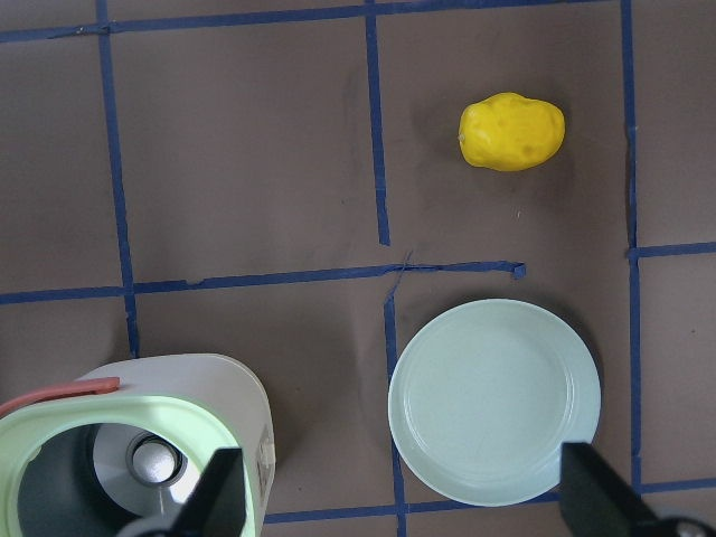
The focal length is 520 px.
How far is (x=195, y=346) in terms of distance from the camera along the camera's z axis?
0.50 meters

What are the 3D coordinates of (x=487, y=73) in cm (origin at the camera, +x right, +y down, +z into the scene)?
(11.3, -17.8, 47.9)

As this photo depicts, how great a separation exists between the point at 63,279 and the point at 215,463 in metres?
0.43

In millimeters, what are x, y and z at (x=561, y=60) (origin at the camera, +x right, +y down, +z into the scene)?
(182, -189, 479)

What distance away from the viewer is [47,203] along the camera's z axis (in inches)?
18.95

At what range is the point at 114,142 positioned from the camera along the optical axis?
1.566 feet

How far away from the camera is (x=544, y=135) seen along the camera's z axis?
0.44 m

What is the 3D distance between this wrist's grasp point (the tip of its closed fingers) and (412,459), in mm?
354

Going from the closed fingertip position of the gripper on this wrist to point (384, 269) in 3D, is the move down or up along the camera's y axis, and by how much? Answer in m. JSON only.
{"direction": "up", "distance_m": 0.056}

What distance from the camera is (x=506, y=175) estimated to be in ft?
1.60

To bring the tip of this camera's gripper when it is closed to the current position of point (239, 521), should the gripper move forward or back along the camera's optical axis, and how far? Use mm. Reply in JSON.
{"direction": "back", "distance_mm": 19}

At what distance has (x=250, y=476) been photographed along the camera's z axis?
0.35 m

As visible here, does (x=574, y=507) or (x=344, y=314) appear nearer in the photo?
(x=574, y=507)

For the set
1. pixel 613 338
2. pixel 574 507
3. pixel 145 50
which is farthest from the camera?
pixel 613 338

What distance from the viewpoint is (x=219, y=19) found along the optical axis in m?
0.47

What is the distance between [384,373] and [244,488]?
1.194ft

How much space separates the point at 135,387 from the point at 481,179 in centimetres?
34.2

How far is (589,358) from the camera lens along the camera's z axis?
491 mm

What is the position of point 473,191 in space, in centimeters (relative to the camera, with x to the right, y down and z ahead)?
(10.3, -6.9, 48.9)

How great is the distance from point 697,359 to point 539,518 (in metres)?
0.22

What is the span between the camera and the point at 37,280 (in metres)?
0.49

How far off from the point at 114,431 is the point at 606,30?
0.58 m

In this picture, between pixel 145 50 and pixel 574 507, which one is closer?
pixel 574 507

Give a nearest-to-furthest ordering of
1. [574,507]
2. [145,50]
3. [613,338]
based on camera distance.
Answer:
[574,507]
[145,50]
[613,338]

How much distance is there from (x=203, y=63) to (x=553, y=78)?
0.32 metres

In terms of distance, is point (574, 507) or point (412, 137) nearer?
point (574, 507)

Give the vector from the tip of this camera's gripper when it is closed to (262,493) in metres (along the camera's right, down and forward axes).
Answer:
(-0.089, 0.115, 0.235)
